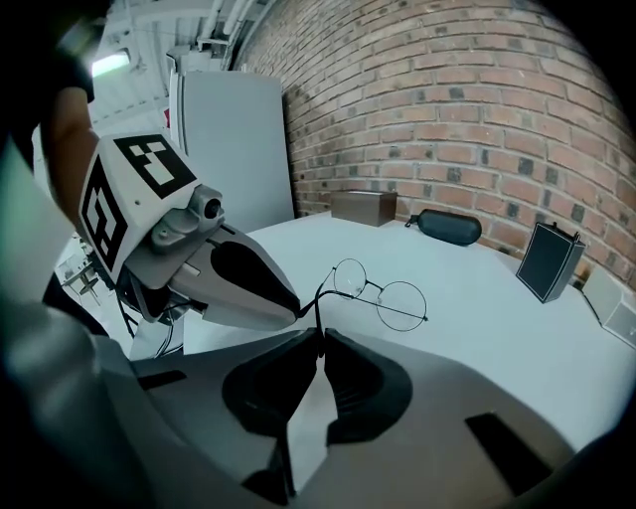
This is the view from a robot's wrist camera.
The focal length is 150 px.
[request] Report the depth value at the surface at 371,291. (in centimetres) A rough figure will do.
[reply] 21 cm
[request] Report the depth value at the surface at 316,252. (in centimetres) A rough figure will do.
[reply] 33 cm
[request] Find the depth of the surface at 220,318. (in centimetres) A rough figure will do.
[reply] 9 cm
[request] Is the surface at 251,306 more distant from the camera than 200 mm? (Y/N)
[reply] N
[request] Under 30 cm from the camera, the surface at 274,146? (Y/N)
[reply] N
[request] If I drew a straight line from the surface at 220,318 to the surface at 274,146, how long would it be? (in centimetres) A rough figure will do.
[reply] 83 cm
